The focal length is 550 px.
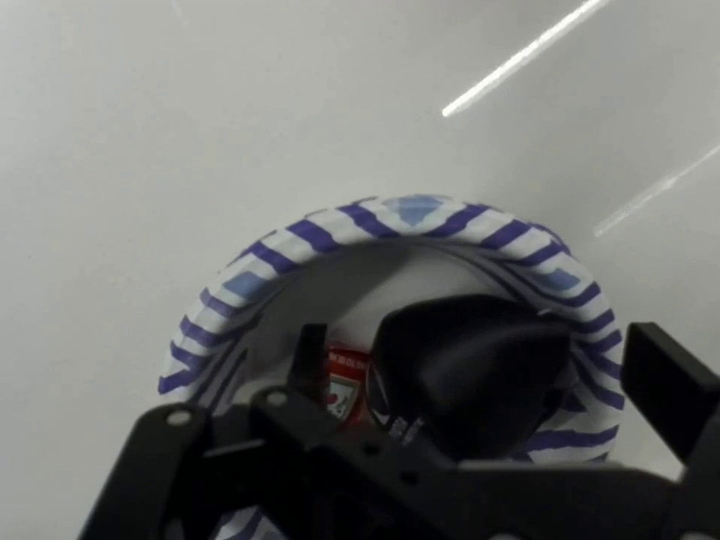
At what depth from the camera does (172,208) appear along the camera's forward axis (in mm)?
230

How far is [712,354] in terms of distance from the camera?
0.247 meters

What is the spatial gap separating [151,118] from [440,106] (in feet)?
0.381

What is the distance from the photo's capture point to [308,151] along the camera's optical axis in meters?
0.226

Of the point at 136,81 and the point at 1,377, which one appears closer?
the point at 136,81

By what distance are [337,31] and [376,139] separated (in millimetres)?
44

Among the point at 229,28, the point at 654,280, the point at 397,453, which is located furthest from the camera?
the point at 654,280

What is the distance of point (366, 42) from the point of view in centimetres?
21.7

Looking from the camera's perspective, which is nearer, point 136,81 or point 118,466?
point 118,466

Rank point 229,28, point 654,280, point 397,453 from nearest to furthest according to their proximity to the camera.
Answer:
point 397,453 → point 229,28 → point 654,280

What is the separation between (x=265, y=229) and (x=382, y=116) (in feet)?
0.219

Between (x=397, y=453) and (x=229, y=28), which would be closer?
(x=397, y=453)

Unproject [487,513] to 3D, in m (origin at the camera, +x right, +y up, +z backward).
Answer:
(0.018, -0.033, -0.075)

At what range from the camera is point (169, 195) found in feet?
0.752

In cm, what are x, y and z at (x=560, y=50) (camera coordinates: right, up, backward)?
(8.0, 8.8, -21.8)

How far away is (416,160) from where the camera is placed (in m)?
0.227

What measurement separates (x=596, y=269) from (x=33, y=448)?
26.5cm

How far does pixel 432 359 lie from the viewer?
0.167 meters

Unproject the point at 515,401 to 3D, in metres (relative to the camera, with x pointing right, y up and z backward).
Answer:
(0.049, -0.042, -0.173)

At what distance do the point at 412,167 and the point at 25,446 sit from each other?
214mm

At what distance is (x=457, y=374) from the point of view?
0.165m

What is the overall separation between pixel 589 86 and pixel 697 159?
0.056 metres

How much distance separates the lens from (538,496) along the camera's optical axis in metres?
0.088
